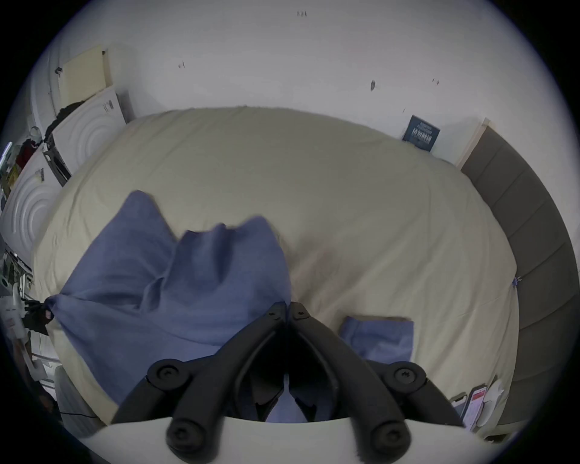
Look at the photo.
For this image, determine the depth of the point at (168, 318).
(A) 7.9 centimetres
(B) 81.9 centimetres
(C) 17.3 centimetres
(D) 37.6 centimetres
(C) 17.3 centimetres
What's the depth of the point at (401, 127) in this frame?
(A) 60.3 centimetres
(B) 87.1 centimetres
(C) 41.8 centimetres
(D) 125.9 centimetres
(A) 60.3 centimetres
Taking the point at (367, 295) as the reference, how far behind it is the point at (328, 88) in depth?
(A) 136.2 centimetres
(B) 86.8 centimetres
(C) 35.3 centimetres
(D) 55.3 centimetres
(C) 35.3 centimetres
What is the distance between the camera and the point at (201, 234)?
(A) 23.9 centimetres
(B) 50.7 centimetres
(A) 23.9 centimetres
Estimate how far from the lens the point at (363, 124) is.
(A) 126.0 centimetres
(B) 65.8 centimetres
(B) 65.8 centimetres
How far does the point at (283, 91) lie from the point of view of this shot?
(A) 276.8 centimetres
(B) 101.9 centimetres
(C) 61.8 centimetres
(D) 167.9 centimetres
(C) 61.8 centimetres
